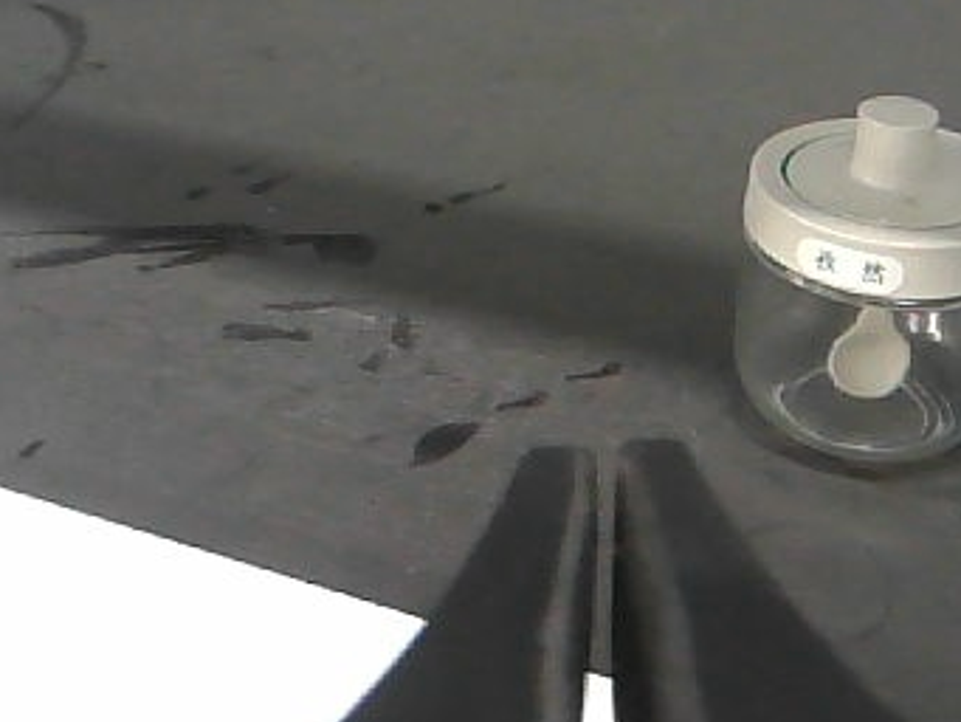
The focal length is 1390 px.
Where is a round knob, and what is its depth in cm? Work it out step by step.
Position in the image: (897, 148)
Endpoints: (896, 97), (896, 190)
Apparent size = 190 - 97 = 93 px
Physical size: about 2.7 cm
Distance from the camera = focal length * physical size / apparent size = 1390 * 2.7 / 93 = 40.4 cm
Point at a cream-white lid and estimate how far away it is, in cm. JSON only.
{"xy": [891, 204], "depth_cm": 38.0}
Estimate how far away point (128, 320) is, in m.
0.46
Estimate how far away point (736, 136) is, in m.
0.60
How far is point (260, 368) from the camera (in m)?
0.44
